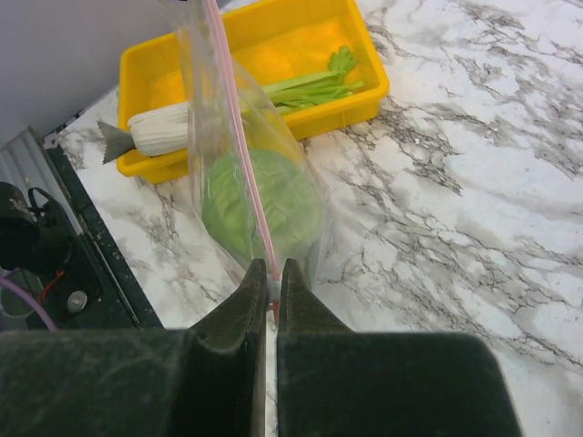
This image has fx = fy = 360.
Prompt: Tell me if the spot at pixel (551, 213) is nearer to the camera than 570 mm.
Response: Yes.

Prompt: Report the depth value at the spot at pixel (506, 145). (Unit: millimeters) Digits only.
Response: 435

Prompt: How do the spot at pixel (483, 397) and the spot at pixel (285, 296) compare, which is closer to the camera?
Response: spot at pixel (483, 397)

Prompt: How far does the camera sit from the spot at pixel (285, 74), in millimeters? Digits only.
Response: 558

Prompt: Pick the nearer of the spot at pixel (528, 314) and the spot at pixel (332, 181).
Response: spot at pixel (528, 314)

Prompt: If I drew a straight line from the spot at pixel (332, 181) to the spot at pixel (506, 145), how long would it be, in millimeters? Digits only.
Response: 217

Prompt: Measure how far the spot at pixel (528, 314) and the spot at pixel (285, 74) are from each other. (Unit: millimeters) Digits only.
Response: 456

